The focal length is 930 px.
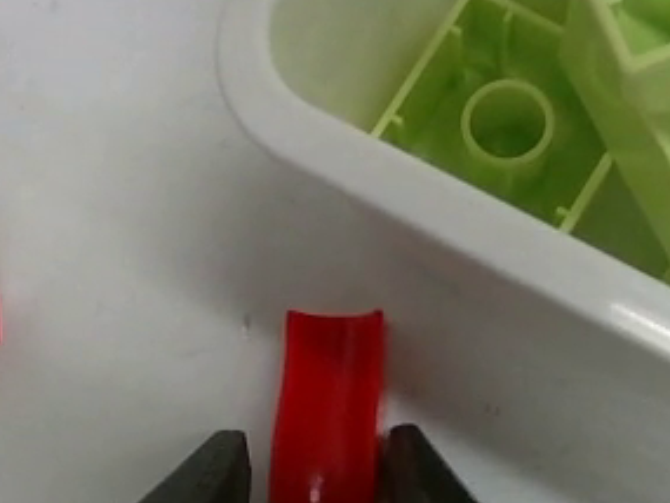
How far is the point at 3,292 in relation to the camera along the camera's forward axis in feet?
0.546

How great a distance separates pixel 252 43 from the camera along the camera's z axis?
10.2 centimetres

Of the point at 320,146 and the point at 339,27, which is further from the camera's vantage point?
the point at 339,27

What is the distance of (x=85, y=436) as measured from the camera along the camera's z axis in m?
0.158

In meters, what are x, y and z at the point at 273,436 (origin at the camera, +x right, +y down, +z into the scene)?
(-0.010, 0.029, 0.144)

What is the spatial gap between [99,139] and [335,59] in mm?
66

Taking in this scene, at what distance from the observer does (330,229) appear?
0.161m

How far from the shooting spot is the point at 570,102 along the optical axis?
13.6cm

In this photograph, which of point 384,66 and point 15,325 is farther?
point 15,325

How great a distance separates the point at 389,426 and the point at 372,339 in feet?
0.048

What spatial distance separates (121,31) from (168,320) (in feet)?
0.183

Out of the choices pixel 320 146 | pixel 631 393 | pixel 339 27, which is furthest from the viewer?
pixel 631 393

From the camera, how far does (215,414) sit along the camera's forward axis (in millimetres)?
156

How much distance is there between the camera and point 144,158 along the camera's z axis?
0.169 metres

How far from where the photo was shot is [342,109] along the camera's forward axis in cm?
13.0

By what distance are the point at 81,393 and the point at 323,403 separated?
0.146 ft

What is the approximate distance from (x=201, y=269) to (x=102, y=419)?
31 millimetres

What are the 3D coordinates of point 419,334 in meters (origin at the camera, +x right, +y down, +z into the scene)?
(0.014, 0.014, 0.155)

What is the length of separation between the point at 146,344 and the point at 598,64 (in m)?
0.088

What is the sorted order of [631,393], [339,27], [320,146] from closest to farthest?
[320,146] < [339,27] < [631,393]

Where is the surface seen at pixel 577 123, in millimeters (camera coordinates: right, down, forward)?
(35, -18, 135)

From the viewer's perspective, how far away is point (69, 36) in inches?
6.98
